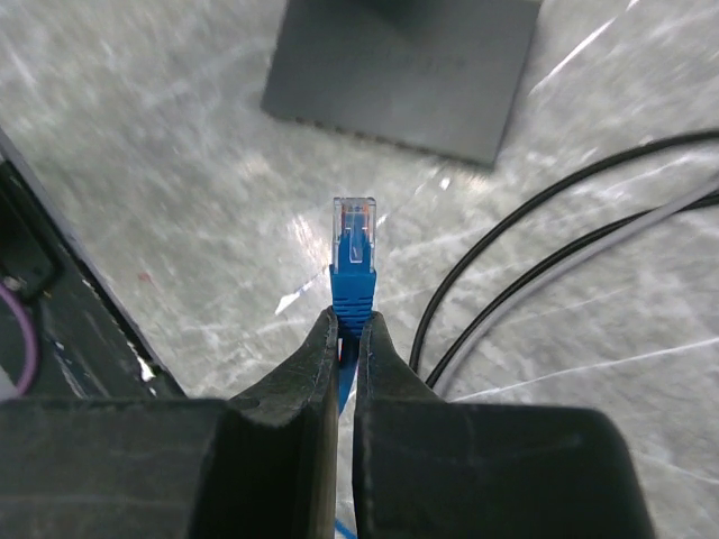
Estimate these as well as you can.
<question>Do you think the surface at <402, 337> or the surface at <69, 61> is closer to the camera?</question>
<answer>The surface at <402, 337></answer>
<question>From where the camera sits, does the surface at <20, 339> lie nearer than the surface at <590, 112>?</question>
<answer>No</answer>
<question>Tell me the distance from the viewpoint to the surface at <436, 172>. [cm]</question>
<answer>Approx. 29.4 cm</answer>
